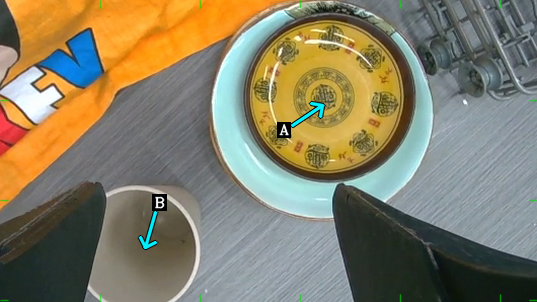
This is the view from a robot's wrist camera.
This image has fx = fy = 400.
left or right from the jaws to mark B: Left.
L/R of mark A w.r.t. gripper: Right.
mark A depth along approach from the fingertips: 177 millimetres.
